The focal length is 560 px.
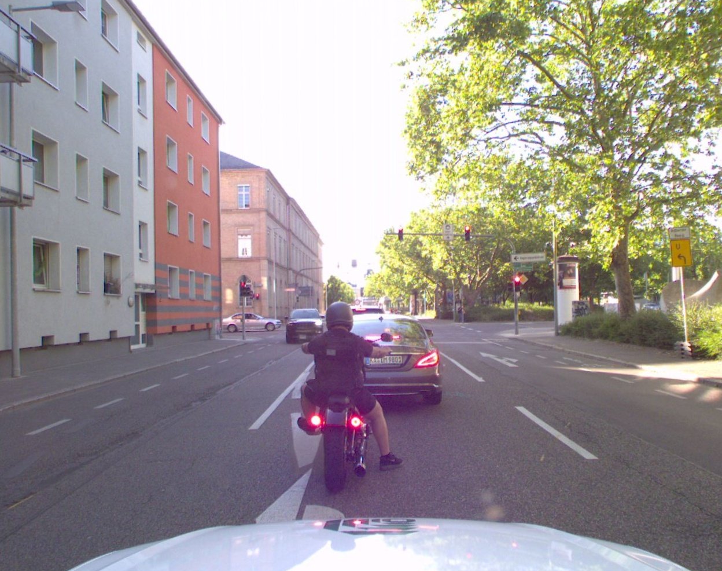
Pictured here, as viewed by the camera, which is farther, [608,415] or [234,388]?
[234,388]

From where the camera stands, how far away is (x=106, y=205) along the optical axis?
19.2 m

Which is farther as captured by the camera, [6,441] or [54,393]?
[54,393]

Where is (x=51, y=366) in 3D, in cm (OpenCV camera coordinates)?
(-839, 217, 1515)

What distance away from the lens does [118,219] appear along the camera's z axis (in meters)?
19.2

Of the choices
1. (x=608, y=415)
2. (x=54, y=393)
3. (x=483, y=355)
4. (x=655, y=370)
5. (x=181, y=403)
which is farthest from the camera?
(x=483, y=355)

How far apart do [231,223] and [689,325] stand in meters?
39.8

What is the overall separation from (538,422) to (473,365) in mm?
7207

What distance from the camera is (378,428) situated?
210 inches

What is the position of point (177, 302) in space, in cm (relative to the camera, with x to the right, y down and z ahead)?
(-809, 75, 2470)

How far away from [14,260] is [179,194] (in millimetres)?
12747

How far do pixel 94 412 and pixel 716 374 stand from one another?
11898mm

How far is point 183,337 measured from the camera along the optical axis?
25.7 m

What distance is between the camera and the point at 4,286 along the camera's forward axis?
1309 centimetres

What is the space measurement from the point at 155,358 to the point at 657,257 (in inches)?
869

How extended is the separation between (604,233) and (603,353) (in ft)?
21.6

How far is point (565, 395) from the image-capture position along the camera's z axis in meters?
9.56

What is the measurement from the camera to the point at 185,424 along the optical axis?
7.77 metres

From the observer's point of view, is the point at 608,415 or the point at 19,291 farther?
the point at 19,291

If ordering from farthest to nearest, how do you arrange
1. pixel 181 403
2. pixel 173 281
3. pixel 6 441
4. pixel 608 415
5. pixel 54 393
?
pixel 173 281 > pixel 54 393 > pixel 181 403 > pixel 608 415 > pixel 6 441

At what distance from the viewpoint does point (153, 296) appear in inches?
881

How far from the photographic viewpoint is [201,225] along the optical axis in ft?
93.4

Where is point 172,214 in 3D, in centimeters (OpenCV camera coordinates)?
(-840, -307, 2505)
